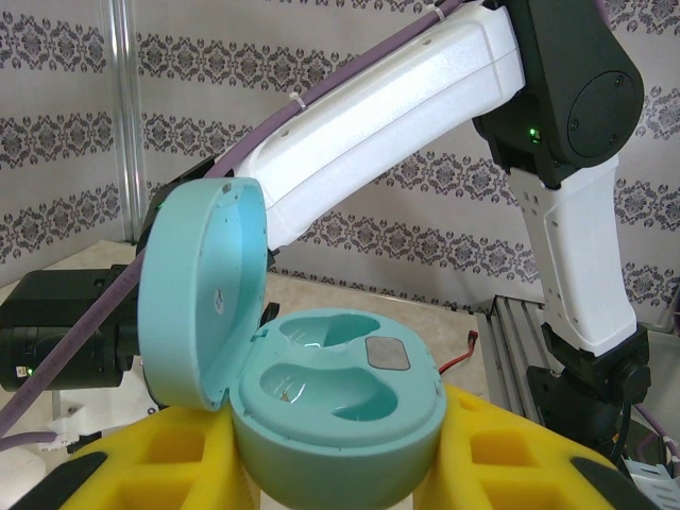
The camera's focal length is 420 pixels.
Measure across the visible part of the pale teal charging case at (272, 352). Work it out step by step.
Actual size ≈ 5.8 cm
Edge pixels: (150, 236), (414, 487)
Apparent size = √((414 - 150)² + (487 - 236)²) = 364 px
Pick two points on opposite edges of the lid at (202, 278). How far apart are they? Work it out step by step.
Actual size ≈ 3.7 cm
Edge pixels: (187, 405), (215, 179)
Apparent size = √((215 - 187)² + (405 - 179)²) = 228 px
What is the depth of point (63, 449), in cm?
37.7
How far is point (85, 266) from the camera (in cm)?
70.3
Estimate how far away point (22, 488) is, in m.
0.318
